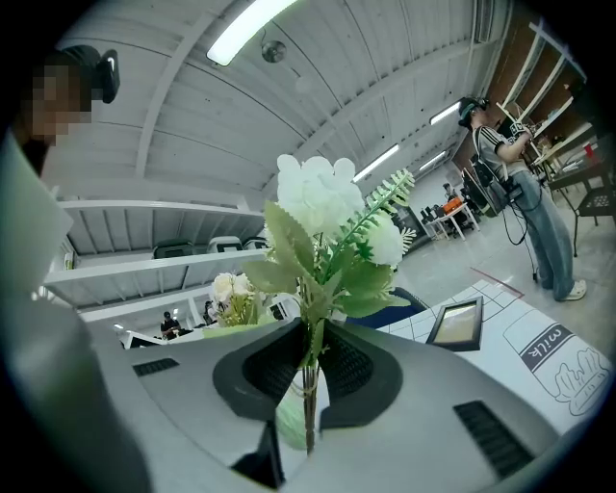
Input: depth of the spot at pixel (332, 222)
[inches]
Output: 4.1 inches
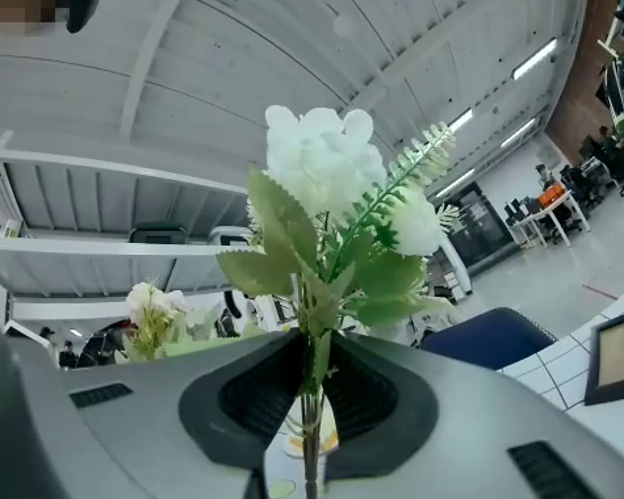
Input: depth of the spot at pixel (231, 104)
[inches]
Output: 59.5 inches
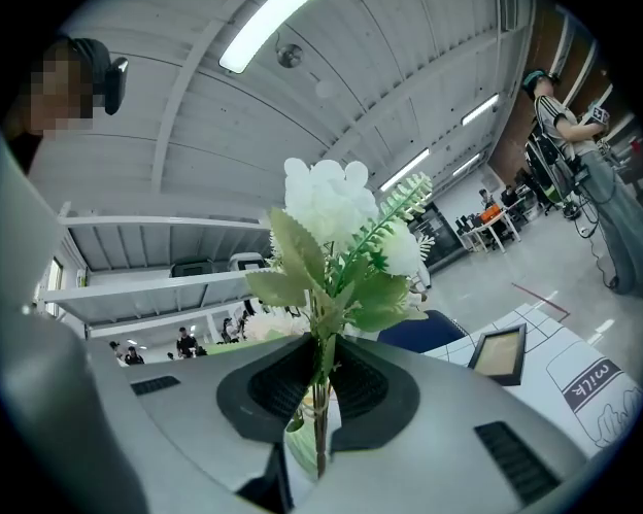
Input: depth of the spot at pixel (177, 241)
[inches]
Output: 36.9 inches
